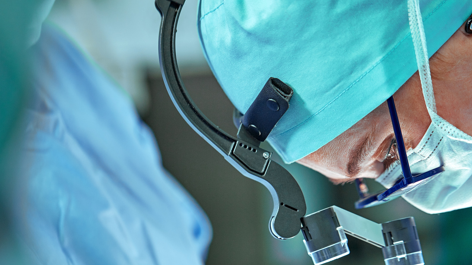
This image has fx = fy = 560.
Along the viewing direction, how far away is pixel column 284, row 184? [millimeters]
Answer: 333
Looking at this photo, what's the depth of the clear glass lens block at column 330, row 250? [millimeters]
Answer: 338
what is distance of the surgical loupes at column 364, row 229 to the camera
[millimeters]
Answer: 355
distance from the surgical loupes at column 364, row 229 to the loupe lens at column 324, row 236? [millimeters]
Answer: 32
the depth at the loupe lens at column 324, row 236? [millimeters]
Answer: 336
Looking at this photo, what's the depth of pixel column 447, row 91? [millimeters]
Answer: 334
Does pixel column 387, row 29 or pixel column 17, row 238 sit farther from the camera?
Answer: pixel column 17, row 238
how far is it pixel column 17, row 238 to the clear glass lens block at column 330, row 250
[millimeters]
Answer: 234
